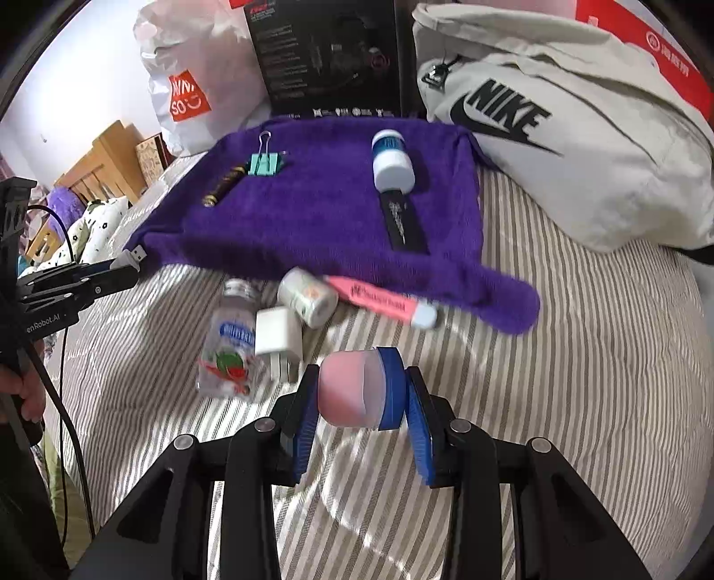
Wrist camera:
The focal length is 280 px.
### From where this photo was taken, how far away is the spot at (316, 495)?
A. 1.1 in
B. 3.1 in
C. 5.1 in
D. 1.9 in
C.

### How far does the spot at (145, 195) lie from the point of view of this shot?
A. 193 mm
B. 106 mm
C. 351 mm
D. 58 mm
C.

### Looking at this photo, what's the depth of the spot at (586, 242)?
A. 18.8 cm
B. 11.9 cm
A.

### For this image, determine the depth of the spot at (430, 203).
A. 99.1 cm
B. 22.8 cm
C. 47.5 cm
B.

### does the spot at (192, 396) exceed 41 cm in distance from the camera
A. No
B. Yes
A.

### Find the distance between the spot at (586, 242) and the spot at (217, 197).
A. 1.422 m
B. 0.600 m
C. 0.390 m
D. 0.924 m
C.

